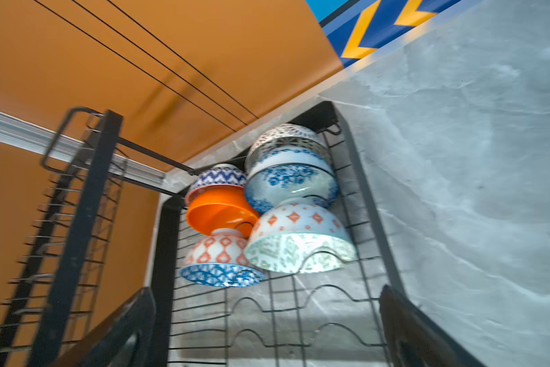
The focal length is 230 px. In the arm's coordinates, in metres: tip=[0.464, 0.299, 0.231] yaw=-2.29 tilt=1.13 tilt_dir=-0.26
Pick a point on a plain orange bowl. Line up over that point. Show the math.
Plain orange bowl: pixel (209, 219)
Spot straight below the gripper: (403, 294)
Offset right in the image ≈ -0.234 m
Offset up in the image ≈ 0.102 m
Image right, in the arm's axes = (cos(yaw), sin(yaw)) = (cos(-2.29), sin(-2.29)) = (-0.659, -0.752)
Image up, in the arm's axes = (-sin(yaw), cos(yaw)) = (0.752, -0.659)
Move = offset right × image right + offset up × image up = -0.234 × (-0.659, -0.752) + 0.102 × (0.752, -0.659) = (0.231, 0.109) m
Target = tip + move = (0.464, 0.299) + (0.231, 0.109) = (0.695, 0.408) m
Distance to move = √(0.231² + 0.109²) = 0.255 m
Lined up before the move (within 0.02 m)? 0.255 ≥ 0.02, so no
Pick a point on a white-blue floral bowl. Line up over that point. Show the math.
White-blue floral bowl: pixel (290, 173)
Spot straight below the gripper: (403, 294)
Offset right in the image ≈ -0.098 m
Offset up in the image ≈ 0.145 m
Image right, in the arm's axes = (cos(yaw), sin(yaw)) = (cos(-2.29), sin(-2.29)) = (-0.659, -0.752)
Image up, in the arm's axes = (-sin(yaw), cos(yaw)) = (0.752, -0.659)
Move = offset right × image right + offset up × image up = -0.098 × (-0.659, -0.752) + 0.145 × (0.752, -0.659) = (0.174, -0.022) m
Target = tip + move = (0.464, 0.299) + (0.174, -0.022) = (0.638, 0.277) m
Distance to move = √(0.174² + (-0.022)²) = 0.175 m
Lined up before the move (within 0.02 m)? 0.175 ≥ 0.02, so no
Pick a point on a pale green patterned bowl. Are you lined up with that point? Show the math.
Pale green patterned bowl: pixel (297, 230)
Spot straight below the gripper: (403, 294)
Offset right in the image ≈ -0.050 m
Offset up in the image ≈ 0.052 m
Image right, in the arm's axes = (cos(yaw), sin(yaw)) = (cos(-2.29), sin(-2.29)) = (-0.659, -0.752)
Image up, in the arm's axes = (-sin(yaw), cos(yaw)) = (0.752, -0.659)
Move = offset right × image right + offset up × image up = -0.050 × (-0.659, -0.752) + 0.052 × (0.752, -0.659) = (0.072, 0.003) m
Target = tip + move = (0.464, 0.299) + (0.072, 0.003) = (0.536, 0.302) m
Distance to move = √(0.072² + 0.003²) = 0.072 m
Lined up (within 0.02 m)? 0.072 ≥ 0.02, so no
